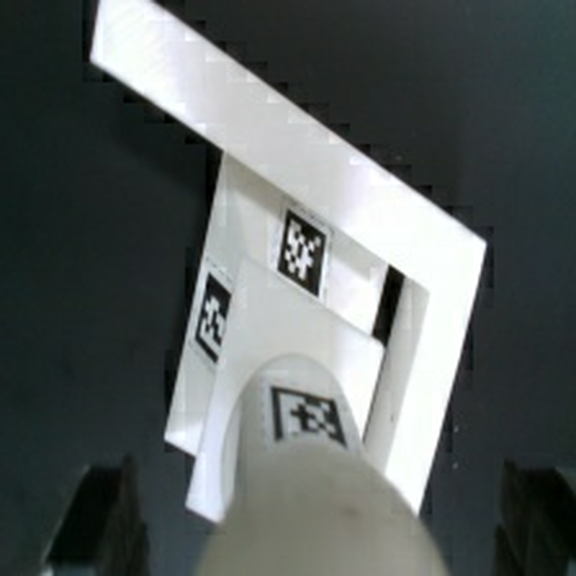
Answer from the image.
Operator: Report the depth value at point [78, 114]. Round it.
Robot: 18 cm
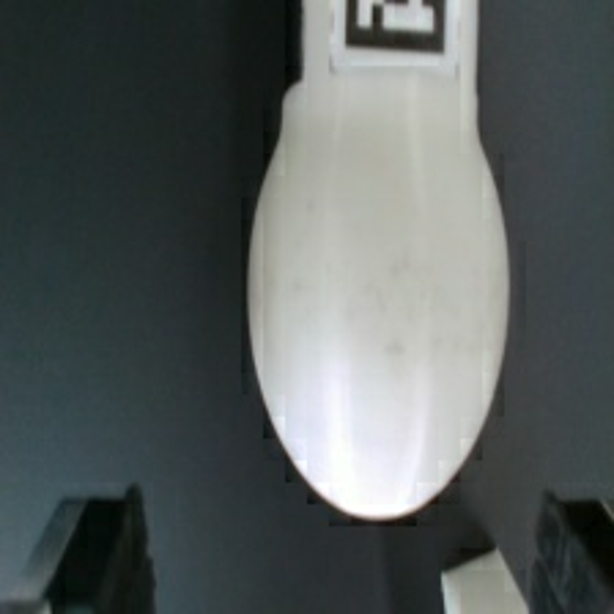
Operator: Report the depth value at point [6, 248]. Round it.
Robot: 13 cm
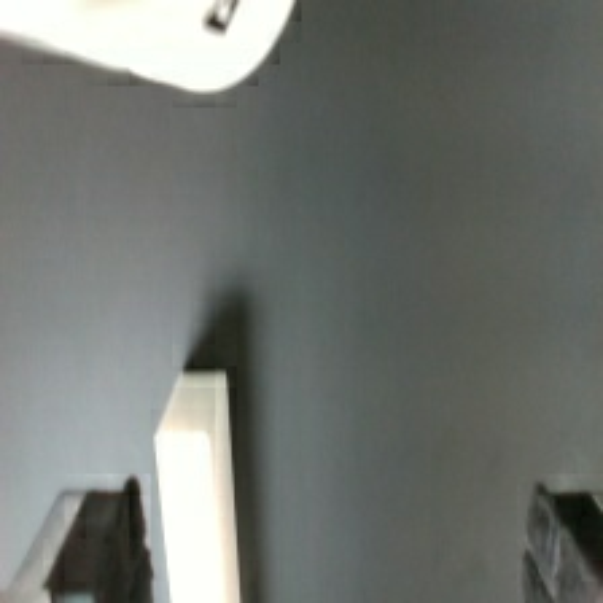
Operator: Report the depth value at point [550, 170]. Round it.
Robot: 17 cm
